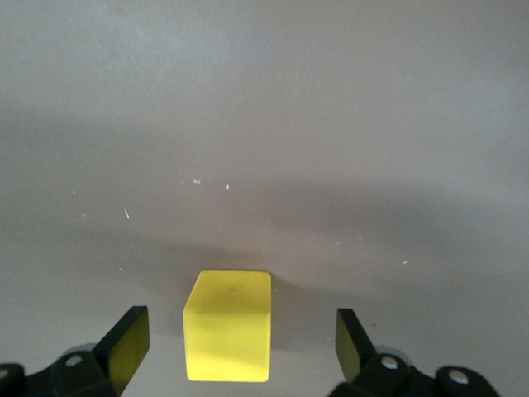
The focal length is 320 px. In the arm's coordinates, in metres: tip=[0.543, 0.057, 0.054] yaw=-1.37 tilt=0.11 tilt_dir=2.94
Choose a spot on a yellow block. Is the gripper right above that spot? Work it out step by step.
Yellow block: pixel (228, 306)
Spot straight below the gripper: (250, 288)
Gap right in the image: about -0.011 m
Gap up in the image: about -0.004 m
Image right, in the arm's axes = (cos(yaw), sin(yaw)) = (cos(-1.37), sin(-1.37)) = (0.199, -0.980)
Image up, in the arm's axes = (-sin(yaw), cos(yaw)) = (0.980, 0.199)
Move = gap right * image right + gap up * image up = -0.011 * (0.199, -0.980) + (-0.004) * (0.980, 0.199) = (-0.006, 0.010) m
Target = tip + move = (0.543, 0.057) + (-0.006, 0.010) = (0.537, 0.067) m
Distance to move = sqrt((-0.006)^2 + 0.010^2) = 0.012 m
Lined up (within 0.02 m)? 0.012 < 0.02, so yes
